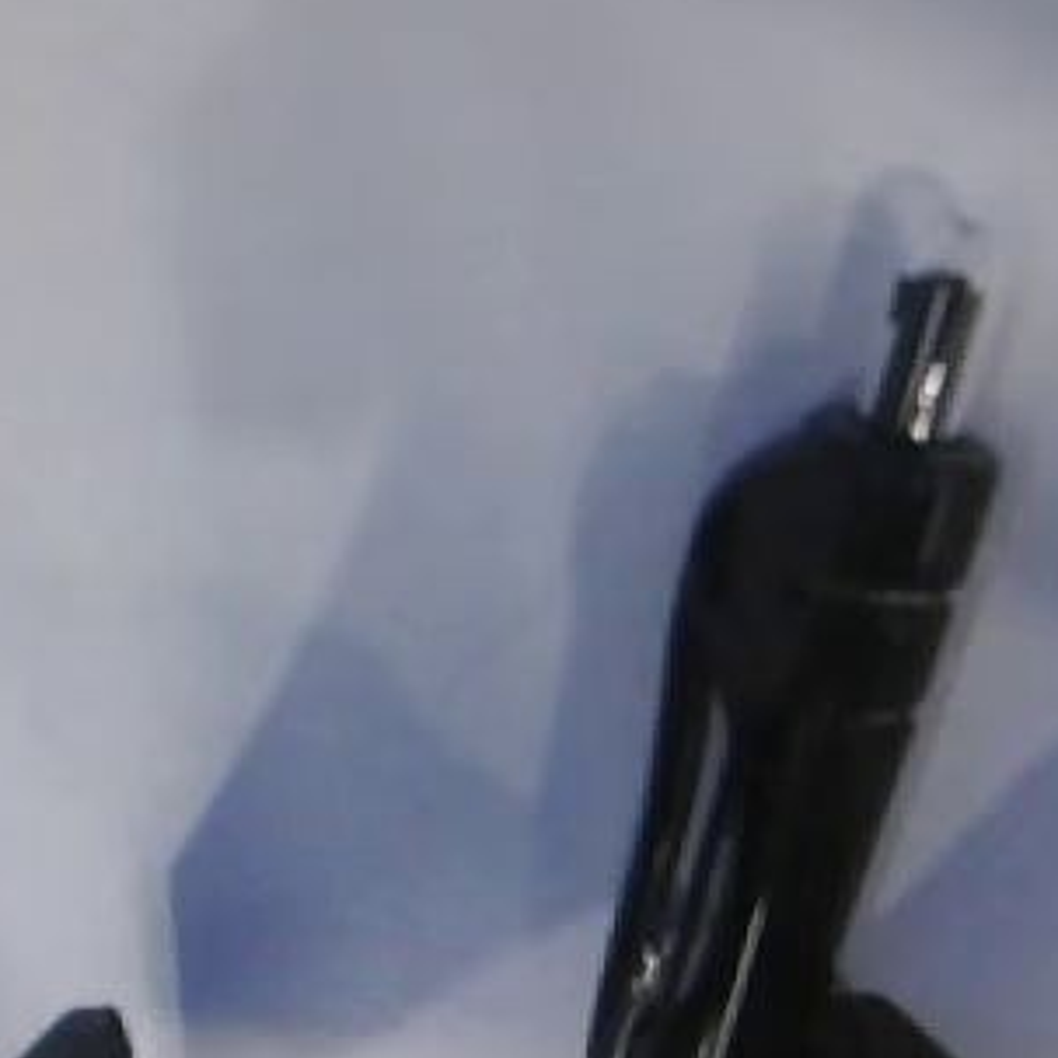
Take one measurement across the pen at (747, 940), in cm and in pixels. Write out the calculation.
Real span: about 1.4 cm
Edge pixels: (620, 899), (833, 968)
Span in pixels = sqrt((833 - 620)^2 + (968 - 899)^2) = 224 px
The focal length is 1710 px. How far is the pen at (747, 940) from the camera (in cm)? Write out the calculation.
Distance = focal length * real span / span in pixels = 1710 * 1.4 / 224 = 10.7 cm
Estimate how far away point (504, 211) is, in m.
0.10
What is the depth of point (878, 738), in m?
0.10
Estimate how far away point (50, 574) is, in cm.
11.6
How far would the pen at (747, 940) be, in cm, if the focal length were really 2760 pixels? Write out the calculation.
Distance = focal length * real span / span in pixels = 2760 * 1.4 / 224 = 17.2 cm
